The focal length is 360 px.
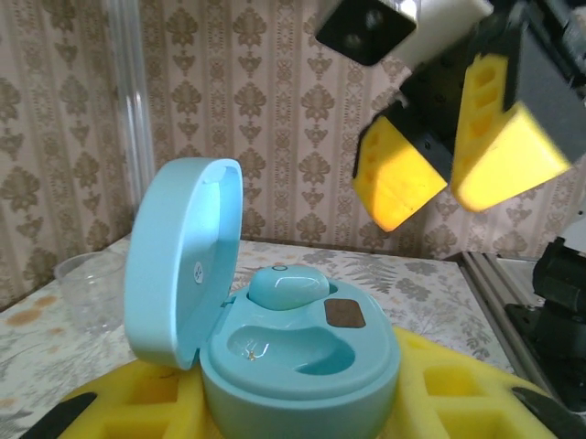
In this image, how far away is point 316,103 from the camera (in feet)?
2.357

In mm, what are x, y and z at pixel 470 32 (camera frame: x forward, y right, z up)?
(171, 84, 91)

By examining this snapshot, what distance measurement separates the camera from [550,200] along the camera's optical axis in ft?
2.305

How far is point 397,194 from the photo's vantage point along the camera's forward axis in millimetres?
193

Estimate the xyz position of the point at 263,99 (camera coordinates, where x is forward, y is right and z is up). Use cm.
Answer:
(73.4, -6.8, 24.9)

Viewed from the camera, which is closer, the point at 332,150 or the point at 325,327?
the point at 325,327

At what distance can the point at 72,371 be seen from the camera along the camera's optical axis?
413mm

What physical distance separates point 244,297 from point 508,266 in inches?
29.72

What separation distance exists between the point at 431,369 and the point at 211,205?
60 mm

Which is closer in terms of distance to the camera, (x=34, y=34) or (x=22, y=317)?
(x=22, y=317)

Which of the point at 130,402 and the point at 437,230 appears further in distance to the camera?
the point at 437,230

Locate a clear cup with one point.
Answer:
(87, 288)

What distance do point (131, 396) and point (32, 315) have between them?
1.891 ft

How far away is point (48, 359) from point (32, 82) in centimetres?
41.7

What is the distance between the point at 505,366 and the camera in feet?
1.456

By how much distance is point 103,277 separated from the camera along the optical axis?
1.497 feet

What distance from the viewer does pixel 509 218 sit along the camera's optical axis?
72.7 centimetres

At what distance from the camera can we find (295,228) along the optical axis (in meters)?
0.816

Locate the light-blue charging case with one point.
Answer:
(302, 367)
